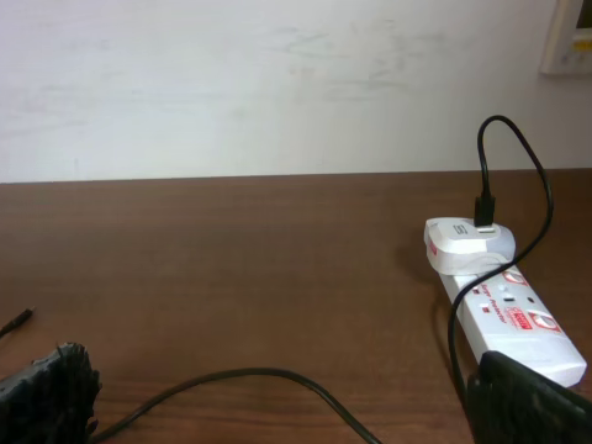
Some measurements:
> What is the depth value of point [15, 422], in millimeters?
approx. 68 millimeters
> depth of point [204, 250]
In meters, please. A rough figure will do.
approx. 0.45 meters
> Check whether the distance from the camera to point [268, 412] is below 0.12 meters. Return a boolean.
false
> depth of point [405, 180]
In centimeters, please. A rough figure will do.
approx. 60 centimeters
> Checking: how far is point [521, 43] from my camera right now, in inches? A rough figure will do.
approx. 21 inches
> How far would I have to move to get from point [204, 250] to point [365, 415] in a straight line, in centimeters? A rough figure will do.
approx. 25 centimeters
